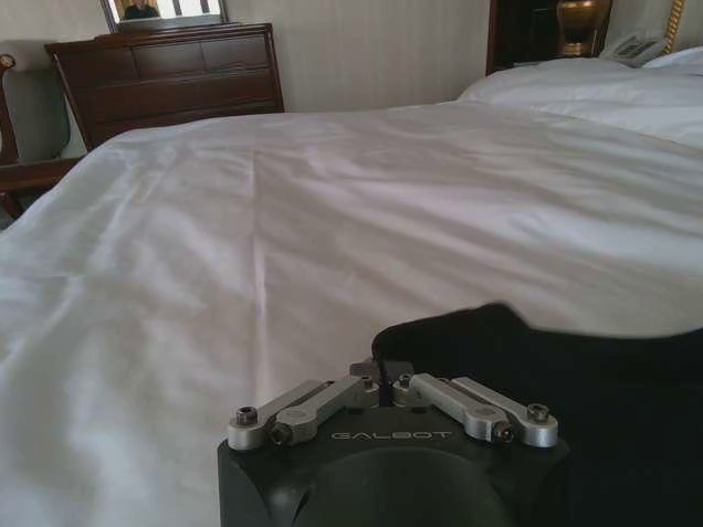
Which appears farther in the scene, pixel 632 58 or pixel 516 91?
pixel 632 58

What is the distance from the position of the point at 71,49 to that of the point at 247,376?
267.1 cm

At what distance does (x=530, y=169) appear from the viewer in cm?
62.4

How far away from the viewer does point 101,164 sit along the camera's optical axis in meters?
0.923

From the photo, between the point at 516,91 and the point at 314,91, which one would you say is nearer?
the point at 516,91

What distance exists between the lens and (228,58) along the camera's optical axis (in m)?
2.440

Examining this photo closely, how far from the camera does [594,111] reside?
0.899 meters

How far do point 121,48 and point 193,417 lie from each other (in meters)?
2.624

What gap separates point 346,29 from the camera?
2935mm

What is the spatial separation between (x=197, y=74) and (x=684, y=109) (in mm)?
2360

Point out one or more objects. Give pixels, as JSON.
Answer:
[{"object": "black fabric", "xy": [618, 398]}]

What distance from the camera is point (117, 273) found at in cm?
48.2

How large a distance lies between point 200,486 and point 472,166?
0.575 m

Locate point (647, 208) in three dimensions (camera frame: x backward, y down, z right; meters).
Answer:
(-0.470, -0.060, 0.322)

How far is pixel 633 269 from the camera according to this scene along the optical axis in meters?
0.406

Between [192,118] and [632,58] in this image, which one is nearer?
[632,58]

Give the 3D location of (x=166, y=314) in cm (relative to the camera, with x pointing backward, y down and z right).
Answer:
(-39.6, 4.7, -16.9)

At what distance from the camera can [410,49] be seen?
3.076 m
